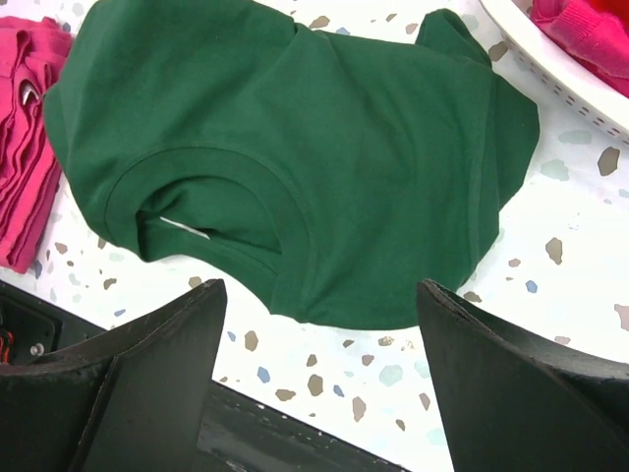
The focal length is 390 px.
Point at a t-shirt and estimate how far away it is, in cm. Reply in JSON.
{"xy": [344, 169], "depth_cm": 27.8}
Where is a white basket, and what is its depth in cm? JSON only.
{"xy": [580, 88], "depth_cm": 20.0}
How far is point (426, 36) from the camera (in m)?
0.280
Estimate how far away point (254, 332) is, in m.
0.354
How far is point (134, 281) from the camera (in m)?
0.399
